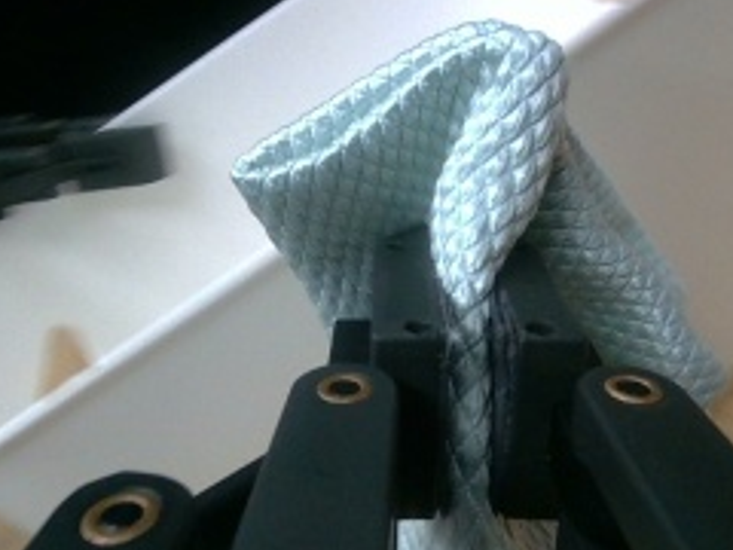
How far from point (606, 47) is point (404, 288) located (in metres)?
0.083

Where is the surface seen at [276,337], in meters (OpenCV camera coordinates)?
(-0.020, 0.014, 0.148)

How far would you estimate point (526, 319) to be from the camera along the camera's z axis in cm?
7.7

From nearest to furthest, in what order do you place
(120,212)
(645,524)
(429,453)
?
1. (645,524)
2. (429,453)
3. (120,212)

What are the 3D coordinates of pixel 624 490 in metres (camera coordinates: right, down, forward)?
(0.023, 0.019, 0.059)

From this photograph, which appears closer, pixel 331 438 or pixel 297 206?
pixel 331 438

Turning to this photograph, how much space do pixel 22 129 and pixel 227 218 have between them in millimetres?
93

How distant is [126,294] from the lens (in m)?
0.296

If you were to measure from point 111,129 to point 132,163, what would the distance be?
0.053 feet

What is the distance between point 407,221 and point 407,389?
0.113ft

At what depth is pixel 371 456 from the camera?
6.1cm

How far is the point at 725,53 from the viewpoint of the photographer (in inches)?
6.13

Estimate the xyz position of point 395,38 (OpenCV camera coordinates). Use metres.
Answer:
(0.013, -0.108, 0.298)

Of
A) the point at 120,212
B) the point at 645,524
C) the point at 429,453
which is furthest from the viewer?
the point at 120,212

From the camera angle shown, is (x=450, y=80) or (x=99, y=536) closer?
(x=99, y=536)

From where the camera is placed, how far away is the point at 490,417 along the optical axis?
83 millimetres

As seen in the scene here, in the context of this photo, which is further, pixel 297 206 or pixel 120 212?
pixel 120 212

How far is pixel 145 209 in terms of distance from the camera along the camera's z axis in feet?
0.979

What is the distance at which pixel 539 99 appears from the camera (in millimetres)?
92

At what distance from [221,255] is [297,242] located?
0.730ft

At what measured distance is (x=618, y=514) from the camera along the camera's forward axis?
6.0cm

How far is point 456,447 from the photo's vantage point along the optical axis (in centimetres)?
8.3

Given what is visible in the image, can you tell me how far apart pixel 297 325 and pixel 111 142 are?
0.542 feet
